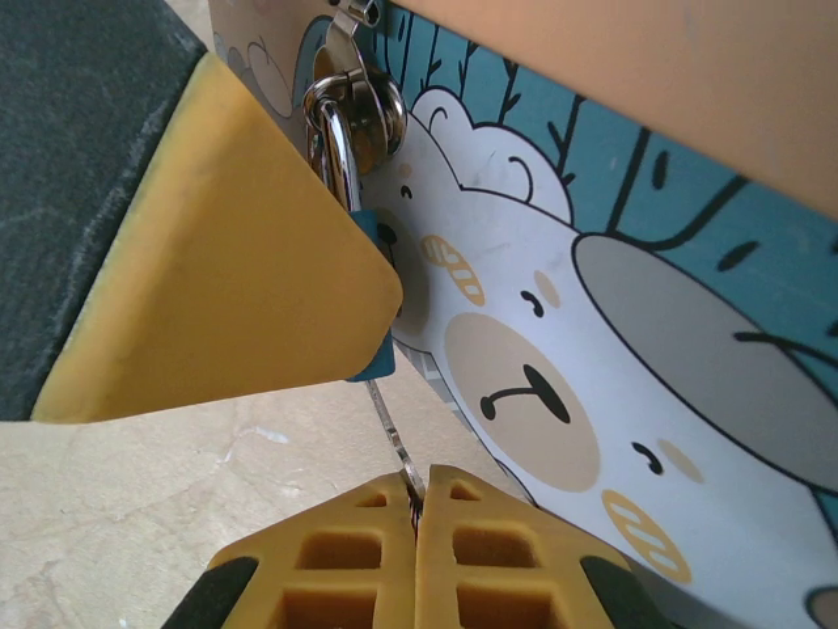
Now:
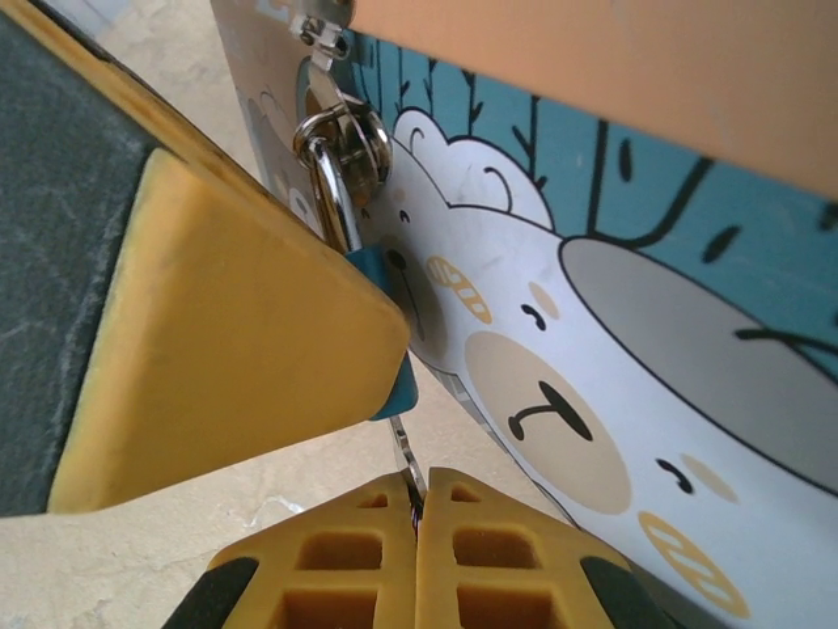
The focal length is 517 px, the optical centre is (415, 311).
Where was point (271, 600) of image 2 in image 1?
on the gripper
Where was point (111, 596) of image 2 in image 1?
[62, 556]
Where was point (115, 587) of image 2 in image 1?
[66, 546]
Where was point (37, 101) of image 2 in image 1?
out of view
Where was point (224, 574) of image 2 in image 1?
on the gripper
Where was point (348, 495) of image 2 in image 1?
on the gripper
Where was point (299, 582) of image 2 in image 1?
on the gripper
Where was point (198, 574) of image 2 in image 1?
[166, 518]
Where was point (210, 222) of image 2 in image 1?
moved
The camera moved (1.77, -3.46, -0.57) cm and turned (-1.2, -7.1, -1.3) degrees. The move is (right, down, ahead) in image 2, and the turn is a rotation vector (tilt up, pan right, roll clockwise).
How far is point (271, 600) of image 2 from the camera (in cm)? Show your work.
In image 1: it moves with the camera, so can't triangulate
Depth by eye: about 5.7 cm
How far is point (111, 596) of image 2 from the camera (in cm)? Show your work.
In image 1: (62, 556)
Lens distortion: small
Corrected for the turn = (62, 556) rotated by (1.2, 7.1, 1.3) degrees = (147, 519)
Shift in y = 519 - 596 = -77 px
Pixels from centre = 519 - 311 = 208 px
Depth = (focal length * move down - pixels from centre * move ahead) / shift = (517 * (-3.46) - 208 * (-0.57)) / (-77) = (-1788.82 - (-118.56)) / (-77) = -1670.26 / (-77) = 21.7 cm
